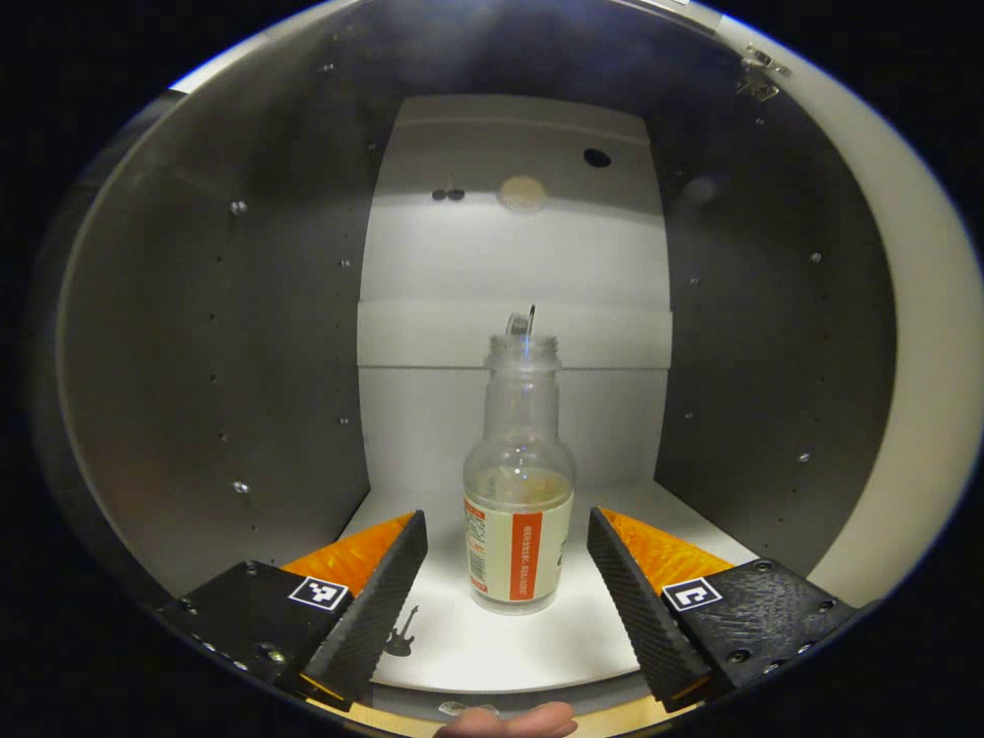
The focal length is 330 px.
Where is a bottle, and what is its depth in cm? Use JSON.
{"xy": [518, 473], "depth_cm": 15.3}
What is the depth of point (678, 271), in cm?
32.8
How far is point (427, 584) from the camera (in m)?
0.190
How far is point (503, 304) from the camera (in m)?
0.333
